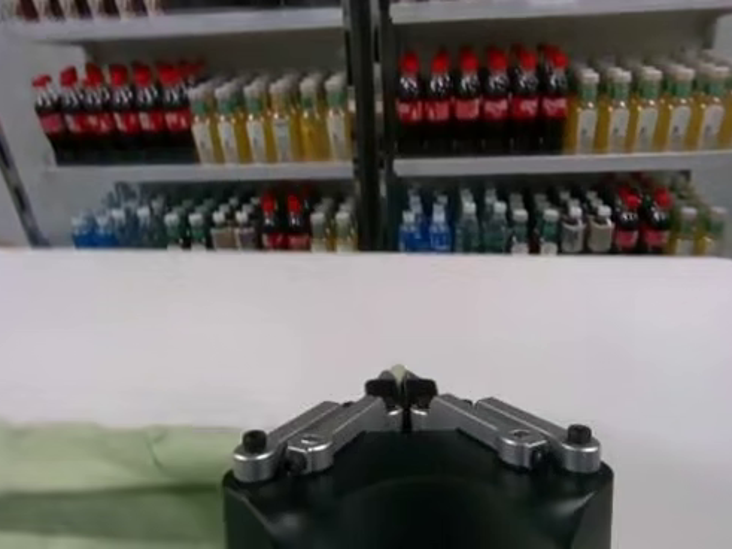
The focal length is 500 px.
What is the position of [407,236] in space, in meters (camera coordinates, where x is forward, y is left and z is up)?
(1.348, -0.115, 0.103)

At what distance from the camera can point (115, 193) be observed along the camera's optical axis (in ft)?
5.563

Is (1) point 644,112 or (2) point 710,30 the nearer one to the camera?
(1) point 644,112

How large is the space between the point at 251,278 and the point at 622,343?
398mm

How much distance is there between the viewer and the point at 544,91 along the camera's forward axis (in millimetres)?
1184

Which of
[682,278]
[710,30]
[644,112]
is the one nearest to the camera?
[682,278]

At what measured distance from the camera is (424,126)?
1.256 metres

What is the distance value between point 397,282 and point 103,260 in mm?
386

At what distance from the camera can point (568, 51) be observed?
1390 millimetres

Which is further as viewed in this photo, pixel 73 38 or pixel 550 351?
pixel 73 38

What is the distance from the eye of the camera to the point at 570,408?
366 millimetres

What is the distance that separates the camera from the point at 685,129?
1158 mm

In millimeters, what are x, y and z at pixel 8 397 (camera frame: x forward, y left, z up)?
(419, 296, -102)

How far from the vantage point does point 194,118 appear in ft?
4.334

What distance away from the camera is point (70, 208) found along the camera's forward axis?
1.587 m

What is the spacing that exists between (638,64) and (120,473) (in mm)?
1393

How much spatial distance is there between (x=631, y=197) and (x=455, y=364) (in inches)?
42.14

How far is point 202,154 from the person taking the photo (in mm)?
1355

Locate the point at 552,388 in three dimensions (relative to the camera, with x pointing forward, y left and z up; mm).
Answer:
(385, -149, -91)

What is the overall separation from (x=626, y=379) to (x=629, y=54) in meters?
1.346

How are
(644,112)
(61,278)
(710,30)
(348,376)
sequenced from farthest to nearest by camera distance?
(710,30) > (644,112) > (61,278) > (348,376)

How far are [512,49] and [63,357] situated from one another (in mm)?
1319
